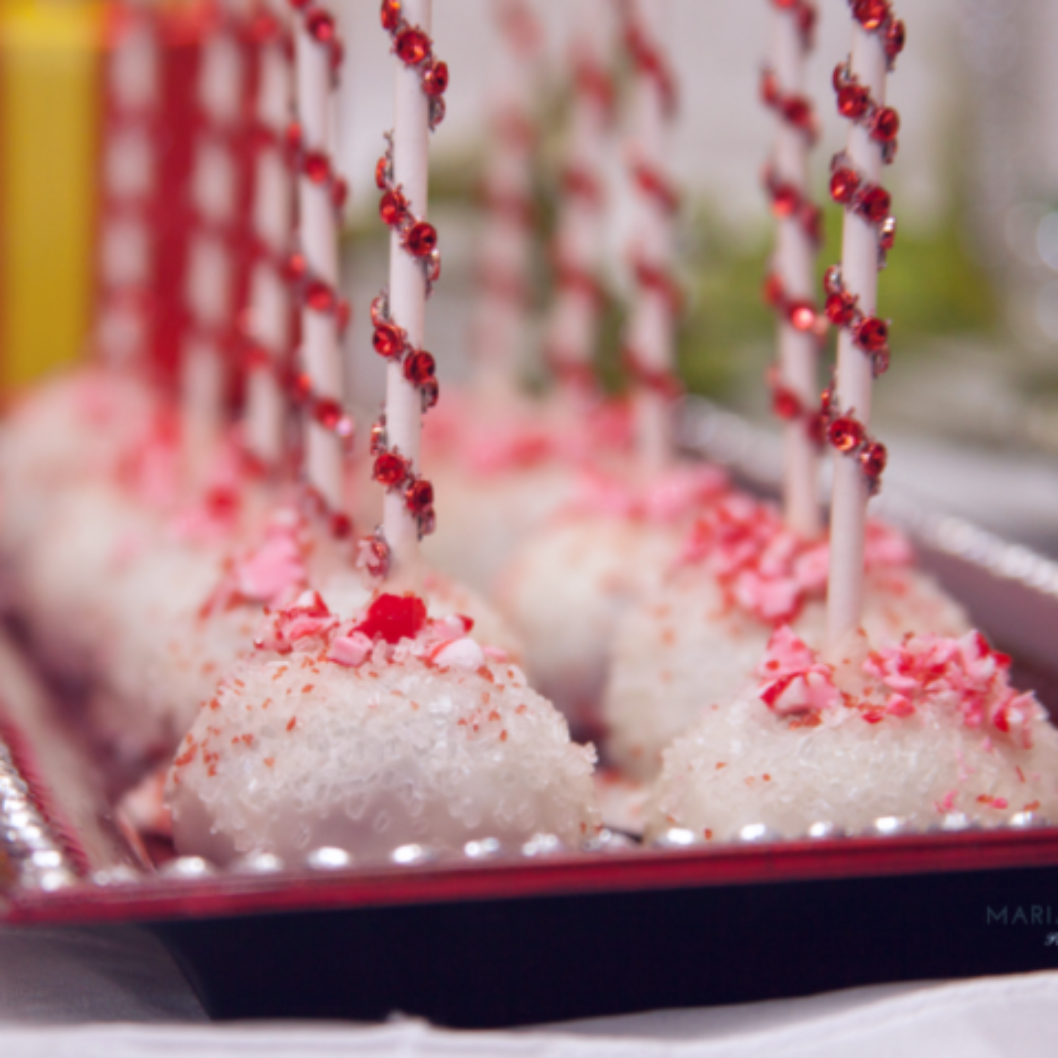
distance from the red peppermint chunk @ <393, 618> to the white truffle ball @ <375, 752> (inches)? 0.7in.
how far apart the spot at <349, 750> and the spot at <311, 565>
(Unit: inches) 1.7in.
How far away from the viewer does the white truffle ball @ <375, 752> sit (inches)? 7.3in.
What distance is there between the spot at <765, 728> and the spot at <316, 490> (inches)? 2.4in.
